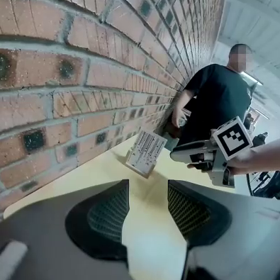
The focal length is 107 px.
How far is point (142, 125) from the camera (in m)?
0.578
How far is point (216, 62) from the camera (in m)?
3.248
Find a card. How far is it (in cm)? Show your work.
Pixel: (146, 153)
Edges: (132, 145), (157, 159)
Size in the image = √((157 - 132)² + (159 - 145)²) = 29 px
True size ≈ 9.2 cm
Depth = focal length · true size / size in the image = 107 · 9.2 / 29 = 33.9 cm
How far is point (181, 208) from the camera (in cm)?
7.5
